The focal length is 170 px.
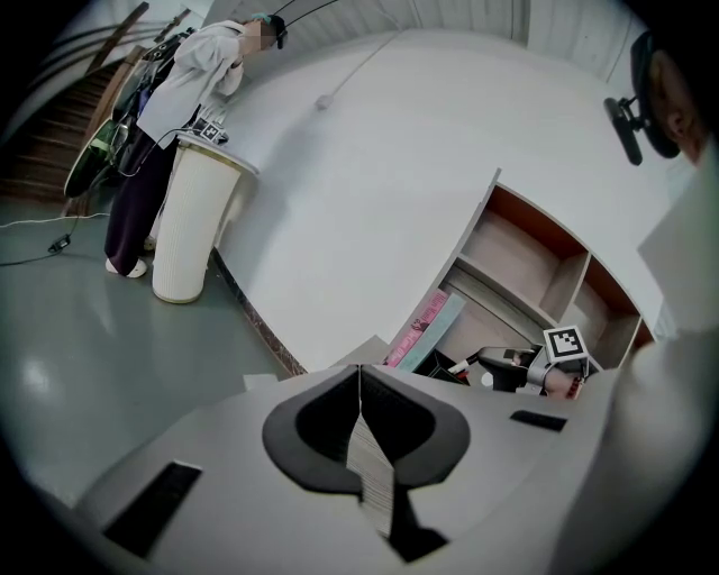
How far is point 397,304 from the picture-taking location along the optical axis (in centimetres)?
53.0

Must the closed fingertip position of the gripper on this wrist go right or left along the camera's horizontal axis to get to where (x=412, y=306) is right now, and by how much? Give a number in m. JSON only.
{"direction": "right", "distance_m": 0.162}

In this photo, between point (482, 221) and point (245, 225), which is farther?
point (245, 225)

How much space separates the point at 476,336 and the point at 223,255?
60.83 inches

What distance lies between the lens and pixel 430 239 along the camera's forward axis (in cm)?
49.1

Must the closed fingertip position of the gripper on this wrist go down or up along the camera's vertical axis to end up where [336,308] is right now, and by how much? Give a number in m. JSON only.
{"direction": "down", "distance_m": 0.033}

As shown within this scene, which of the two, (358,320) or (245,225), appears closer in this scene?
(358,320)

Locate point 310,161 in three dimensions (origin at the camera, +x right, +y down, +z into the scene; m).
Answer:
(-0.237, -0.622, 0.719)

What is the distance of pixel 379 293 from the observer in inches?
21.91

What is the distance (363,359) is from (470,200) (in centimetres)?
55.9

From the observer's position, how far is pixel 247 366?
1.997 feet

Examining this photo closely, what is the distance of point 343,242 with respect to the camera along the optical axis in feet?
2.039

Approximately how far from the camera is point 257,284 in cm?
83.8

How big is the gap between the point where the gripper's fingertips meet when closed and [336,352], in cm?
55.4

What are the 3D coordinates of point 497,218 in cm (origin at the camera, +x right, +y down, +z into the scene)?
(41.8, -20.2, 40.5)

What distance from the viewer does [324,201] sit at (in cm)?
66.8

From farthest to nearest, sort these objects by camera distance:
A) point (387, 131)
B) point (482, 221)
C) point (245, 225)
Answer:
1. point (245, 225)
2. point (387, 131)
3. point (482, 221)

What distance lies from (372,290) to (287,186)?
713mm

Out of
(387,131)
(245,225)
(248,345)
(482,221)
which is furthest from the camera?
(245,225)

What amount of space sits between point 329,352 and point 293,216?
0.631 m

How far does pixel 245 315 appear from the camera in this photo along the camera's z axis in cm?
86.6

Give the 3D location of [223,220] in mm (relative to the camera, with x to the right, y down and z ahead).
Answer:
(-1097, -526, 1112)

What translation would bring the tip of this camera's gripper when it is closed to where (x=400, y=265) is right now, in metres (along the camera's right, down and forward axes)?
(0.128, -0.116, 0.419)

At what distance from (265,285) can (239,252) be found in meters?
0.377

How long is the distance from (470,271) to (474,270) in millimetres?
42

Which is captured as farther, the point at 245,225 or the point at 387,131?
the point at 245,225

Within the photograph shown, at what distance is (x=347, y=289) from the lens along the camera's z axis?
0.606 metres
